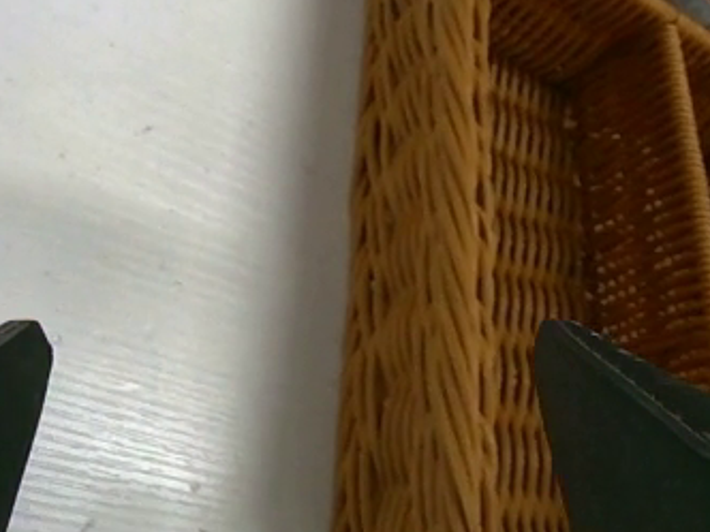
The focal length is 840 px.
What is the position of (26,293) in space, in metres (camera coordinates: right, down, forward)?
(-0.081, 0.007, 0.202)

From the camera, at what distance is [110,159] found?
22.7cm

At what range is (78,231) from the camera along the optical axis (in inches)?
8.46

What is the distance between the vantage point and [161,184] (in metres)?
0.23

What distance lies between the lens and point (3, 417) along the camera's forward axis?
0.13 m

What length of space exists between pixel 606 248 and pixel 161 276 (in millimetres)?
165

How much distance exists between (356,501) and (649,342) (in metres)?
0.12

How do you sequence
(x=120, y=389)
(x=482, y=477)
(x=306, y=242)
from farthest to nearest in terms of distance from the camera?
(x=306, y=242), (x=120, y=389), (x=482, y=477)

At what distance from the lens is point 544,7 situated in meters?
0.30

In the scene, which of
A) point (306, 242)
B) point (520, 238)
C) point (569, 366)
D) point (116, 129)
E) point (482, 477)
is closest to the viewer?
point (569, 366)

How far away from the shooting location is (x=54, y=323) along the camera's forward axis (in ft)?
0.67

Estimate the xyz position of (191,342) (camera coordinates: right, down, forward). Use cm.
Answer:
(-4.4, 2.1, 22.2)

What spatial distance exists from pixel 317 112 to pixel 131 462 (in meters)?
0.13

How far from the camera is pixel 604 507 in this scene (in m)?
0.12

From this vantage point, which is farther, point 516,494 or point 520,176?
point 520,176

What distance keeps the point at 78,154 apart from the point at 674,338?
189mm

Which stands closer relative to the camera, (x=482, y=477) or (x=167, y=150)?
(x=482, y=477)

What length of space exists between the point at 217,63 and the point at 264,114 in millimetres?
22

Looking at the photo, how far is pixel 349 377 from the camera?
240mm

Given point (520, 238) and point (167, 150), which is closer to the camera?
point (167, 150)

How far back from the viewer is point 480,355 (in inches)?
7.66

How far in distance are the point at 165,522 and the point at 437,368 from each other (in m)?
0.08

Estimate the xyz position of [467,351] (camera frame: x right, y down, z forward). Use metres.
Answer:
(0.026, 0.020, 0.194)
